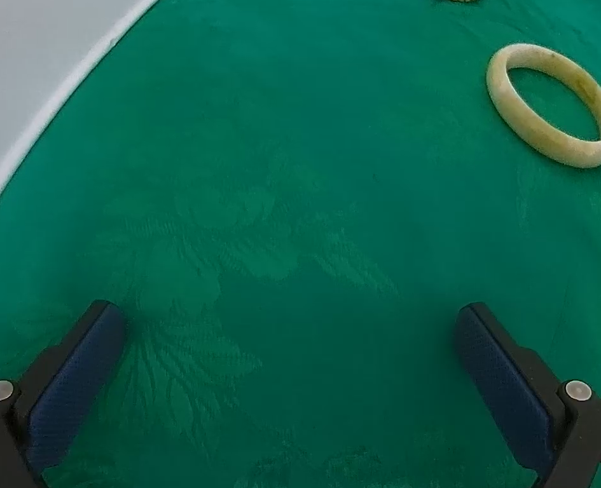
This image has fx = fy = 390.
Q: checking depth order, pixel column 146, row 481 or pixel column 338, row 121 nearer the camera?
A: pixel column 146, row 481
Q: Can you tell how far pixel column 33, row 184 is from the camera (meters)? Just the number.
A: 0.127
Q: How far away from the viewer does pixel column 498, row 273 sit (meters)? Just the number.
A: 0.117
